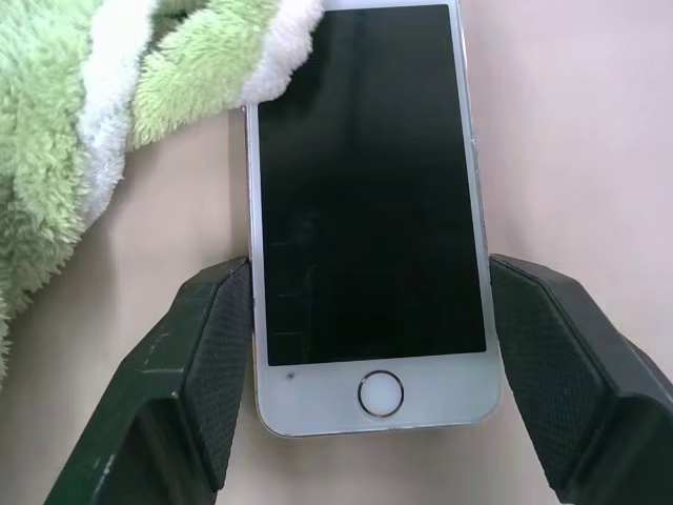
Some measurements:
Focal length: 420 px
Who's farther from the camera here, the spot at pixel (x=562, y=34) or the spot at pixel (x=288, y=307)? spot at pixel (x=562, y=34)
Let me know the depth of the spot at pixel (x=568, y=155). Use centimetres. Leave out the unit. 11.5
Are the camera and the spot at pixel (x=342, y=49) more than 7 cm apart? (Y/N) Y
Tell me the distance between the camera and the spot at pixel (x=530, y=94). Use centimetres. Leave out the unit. 11.8
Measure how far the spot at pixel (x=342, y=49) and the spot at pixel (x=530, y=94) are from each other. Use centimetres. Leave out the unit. 5.6
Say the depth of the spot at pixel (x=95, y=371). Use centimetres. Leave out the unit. 9.8
